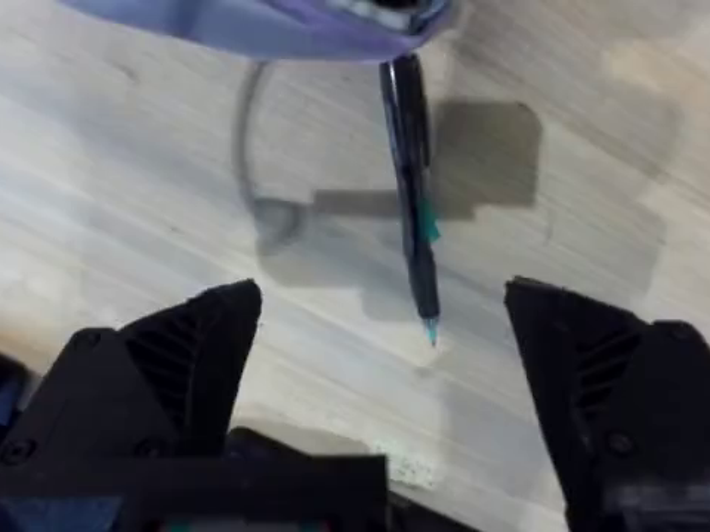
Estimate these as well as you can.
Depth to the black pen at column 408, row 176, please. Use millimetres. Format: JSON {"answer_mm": 239}
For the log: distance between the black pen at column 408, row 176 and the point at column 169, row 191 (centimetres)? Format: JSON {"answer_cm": 11.7}
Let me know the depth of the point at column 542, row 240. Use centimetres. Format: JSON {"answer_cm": 25.2}
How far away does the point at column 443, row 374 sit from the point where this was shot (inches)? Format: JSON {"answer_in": 11.7}
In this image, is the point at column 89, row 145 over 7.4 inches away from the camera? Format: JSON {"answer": true}
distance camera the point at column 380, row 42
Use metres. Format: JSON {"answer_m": 0.153}
